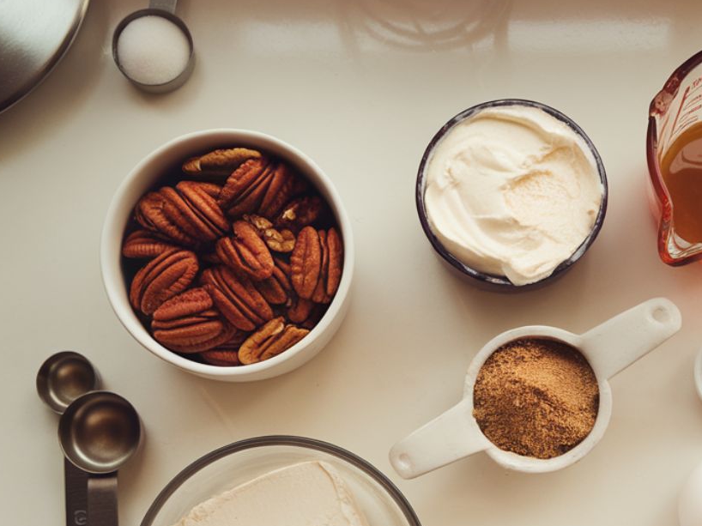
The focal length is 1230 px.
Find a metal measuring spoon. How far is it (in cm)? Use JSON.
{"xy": [102, 456], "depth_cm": 53.6}
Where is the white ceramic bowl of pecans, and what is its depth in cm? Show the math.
Pixel: (229, 256)
Edges: (128, 175), (329, 338)
Size in pixels = sqrt((329 - 128)^2 + (338 - 175)^2) = 259 px
Real size: about 10.7 cm
Depth = focal length * real size / size in pixels = 1230 * 10.7 / 259 = 50.8 cm
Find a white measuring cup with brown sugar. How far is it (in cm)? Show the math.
Pixel: (576, 348)
Edges: (396, 472), (679, 311)
Size in pixels = sqrt((679 - 396)^2 + (472 - 311)^2) = 326 px
Real size: about 13.4 cm
Depth = focal length * real size / size in pixels = 1230 * 13.4 / 326 = 50.6 cm
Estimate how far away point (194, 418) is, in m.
0.548
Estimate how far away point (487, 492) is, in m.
0.544
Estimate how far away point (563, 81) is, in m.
0.553
